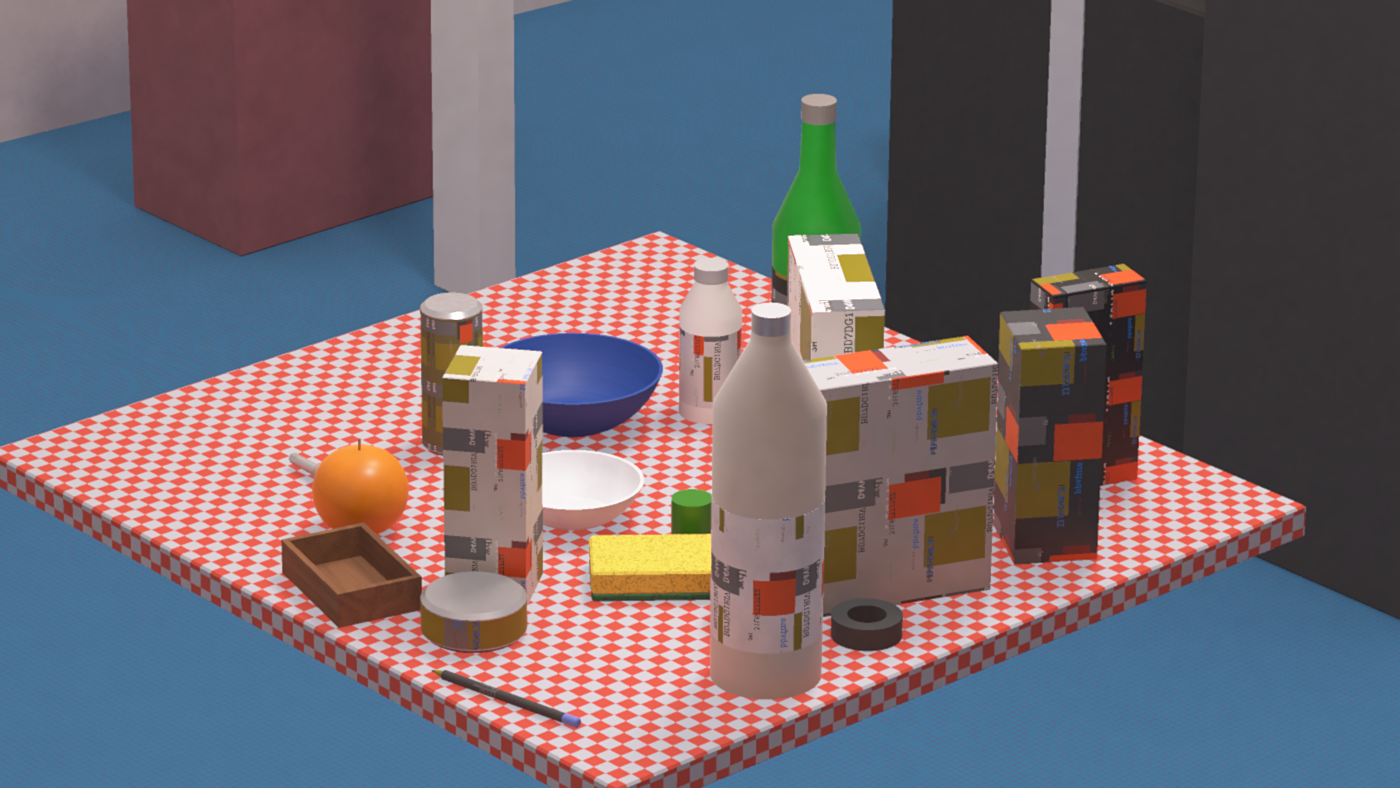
> Work out how far the cylinder at (691, 512) is from the camera's viewpoint. Measure in m. Reply in plain English.
In this image, the depth of the cylinder at (691, 512) is roughly 4.31 m.
> For the log: distance between the sponge at (650, 567) and the box at (908, 471), in m? Reply in plain English.
The direct distance between the sponge at (650, 567) and the box at (908, 471) works out to 0.23 m.
> From this vantage point, how far off is point (363, 609), in m? Reply in plain English.
As far as I can tell, point (363, 609) is 4.20 m from the camera.
